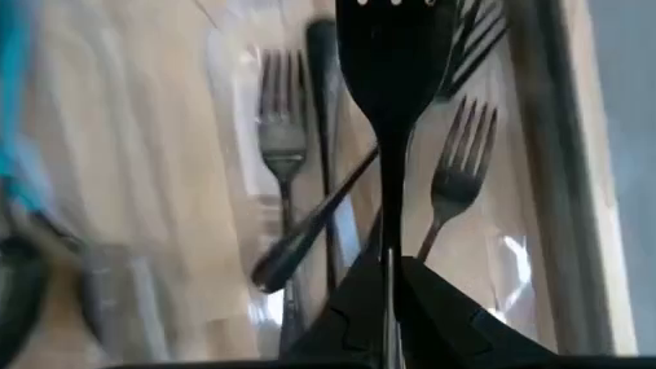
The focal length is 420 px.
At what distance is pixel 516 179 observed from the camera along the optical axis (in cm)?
21.4

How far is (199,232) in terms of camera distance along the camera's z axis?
0.703ft

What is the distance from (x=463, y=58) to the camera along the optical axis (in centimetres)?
21.0

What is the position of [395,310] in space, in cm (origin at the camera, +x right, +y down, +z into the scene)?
(1.5, 2.7, 9.0)

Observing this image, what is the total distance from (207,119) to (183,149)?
0.02m

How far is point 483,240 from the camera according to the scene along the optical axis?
0.21 metres

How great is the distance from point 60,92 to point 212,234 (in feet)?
0.33

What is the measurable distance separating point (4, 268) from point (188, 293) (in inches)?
3.18

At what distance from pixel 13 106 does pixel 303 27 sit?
5.67 inches

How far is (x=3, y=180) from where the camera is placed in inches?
8.39

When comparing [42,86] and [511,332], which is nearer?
[511,332]

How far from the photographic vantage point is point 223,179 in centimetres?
21.4

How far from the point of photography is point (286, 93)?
0.21m

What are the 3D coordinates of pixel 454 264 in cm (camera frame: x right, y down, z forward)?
(6.7, 4.2, 21.4)

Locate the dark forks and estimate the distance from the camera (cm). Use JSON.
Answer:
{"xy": [281, 109], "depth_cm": 21.2}

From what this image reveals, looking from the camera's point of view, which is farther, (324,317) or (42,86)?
(42,86)

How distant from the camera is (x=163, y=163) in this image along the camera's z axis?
8.41 inches

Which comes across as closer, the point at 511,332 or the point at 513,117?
the point at 511,332

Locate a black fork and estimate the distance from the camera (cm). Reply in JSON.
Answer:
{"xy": [388, 44], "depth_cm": 9.6}
